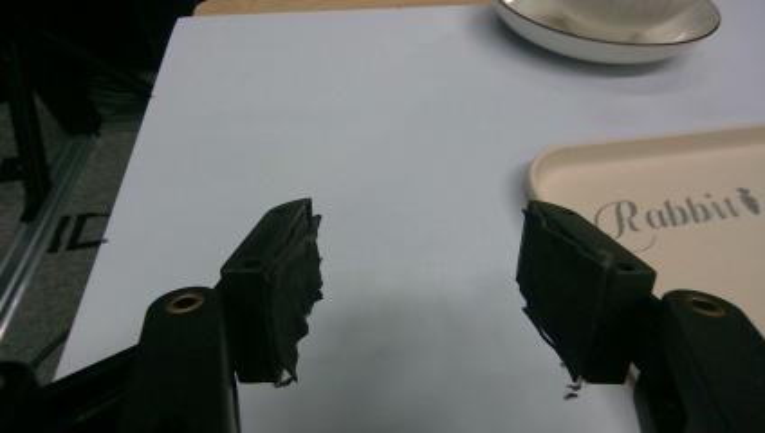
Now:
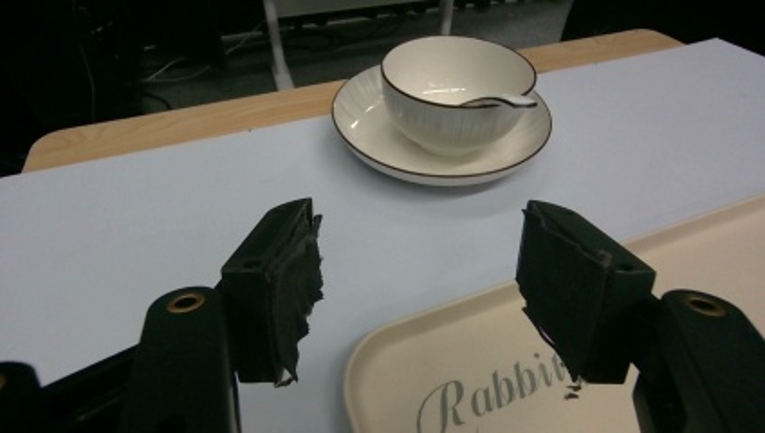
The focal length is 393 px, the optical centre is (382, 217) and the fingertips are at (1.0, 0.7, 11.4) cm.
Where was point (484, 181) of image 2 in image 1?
[648, 59]
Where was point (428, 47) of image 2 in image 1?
out of view
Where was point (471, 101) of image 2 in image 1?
out of view
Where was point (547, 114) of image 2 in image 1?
[716, 8]
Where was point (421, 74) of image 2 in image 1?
out of view
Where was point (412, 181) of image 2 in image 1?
[569, 55]
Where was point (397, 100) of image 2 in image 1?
out of view
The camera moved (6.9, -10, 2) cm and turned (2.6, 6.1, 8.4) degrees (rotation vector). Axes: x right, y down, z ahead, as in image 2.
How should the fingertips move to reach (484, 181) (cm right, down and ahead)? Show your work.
Match in image 1: (648, 59)
Lens distortion: small
Corrected for the turn = (648, 59) rotated by (-2.6, -6.1, -8.4) degrees = (565, 57)
Shift in y = 57 - 181 = -124 px
Pixels from centre = 57 - 217 = -160 px
Depth = (focal length * move down - pixels from centre * move ahead) / shift = (393 * (-10) - (-160) * 2) / (-124) = (-3930 - (-320)) / (-124) = -3610 / (-124) = 29.1 cm
Right of the camera = (x - centre x) * depth / focal length = (484 - 382) * 29.1 / 393 = 7.6 cm
Down from the camera = (y - centre y) * depth / focal length = (181 - 217) * 29.1 / 393 = -2.7 cm
Offset = (right, down, depth) - fingertips = (7.6, -2.7, 29.1) - (1.0, 0.7, 11.4) = (6.6, -3.4, 17.7) cm
Would the fingertips close on that exact spot? no
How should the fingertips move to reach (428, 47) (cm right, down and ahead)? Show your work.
Match in image 1: out of view, so can't triangulate
Depth by eye: about 32.8 cm
Right of the camera = (x - centre x) * depth / focal length = (428 - 382) * 32.8 / 393 = 3.8 cm
Down from the camera = (y - centre y) * depth / focal length = (47 - 217) * 32.8 / 393 = -14.2 cm
Offset = (right, down, depth) - fingertips = (3.8, -14.2, 32.8) - (1.0, 0.7, 11.4) = (2.8, -14.9, 21.4) cm
Would the fingertips close on that exact spot? no
